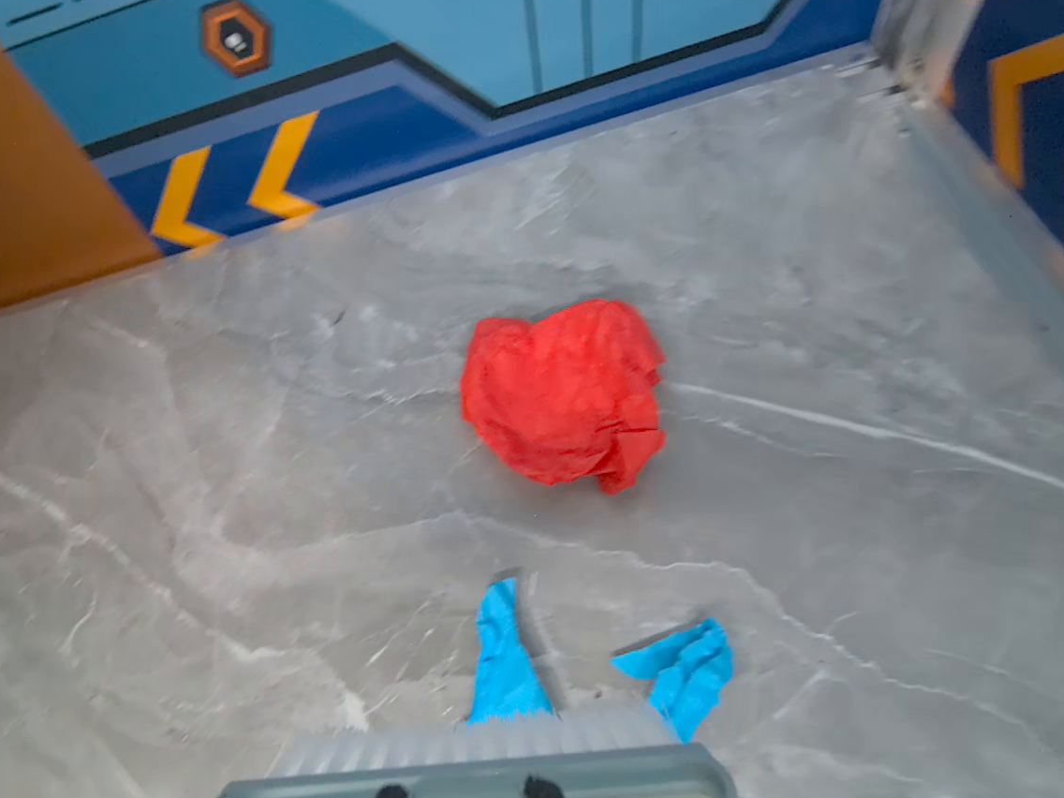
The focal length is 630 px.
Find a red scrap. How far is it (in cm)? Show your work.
Location: (560, 406)
Opposite edges: (462, 398), (654, 396)
Apparent size = sqrt((654 - 462)^2 + (398 - 396)^2) = 192 px
Physical size: about 10.0 cm
Distance from the camera = focal length * physical size / apparent size = 630 * 10.0 / 192 = 32.8 cm
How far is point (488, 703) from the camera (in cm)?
29.6
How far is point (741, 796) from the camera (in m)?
0.263
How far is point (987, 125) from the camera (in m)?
0.432
